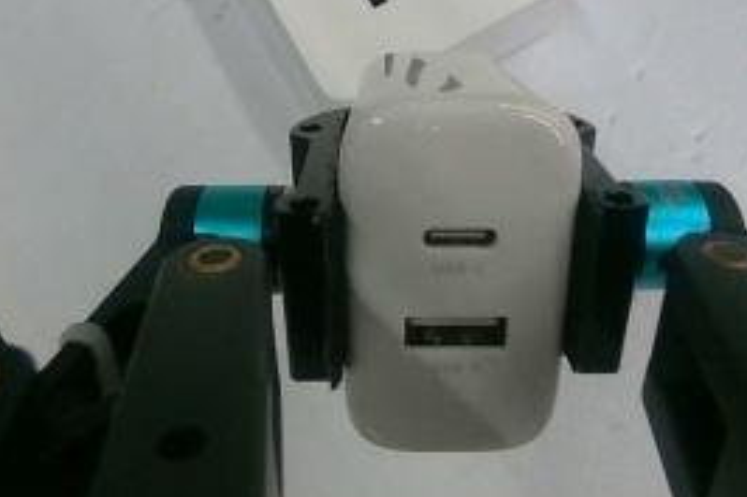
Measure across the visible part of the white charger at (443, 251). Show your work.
Physical span ~ 3.2 cm
Edge pixels: (346, 251), (568, 251)
Apparent span = 568 - 346 = 222 px
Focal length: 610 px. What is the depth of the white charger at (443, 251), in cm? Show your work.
Distance = focal length * physical span / apparent span = 610 * 3.2 / 222 = 8.8 cm
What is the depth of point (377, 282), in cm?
9.0
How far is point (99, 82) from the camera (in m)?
0.22
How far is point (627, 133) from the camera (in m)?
0.20
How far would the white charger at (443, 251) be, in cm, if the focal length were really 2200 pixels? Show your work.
Distance = focal length * physical span / apparent span = 2200 * 3.2 / 222 = 31.7 cm
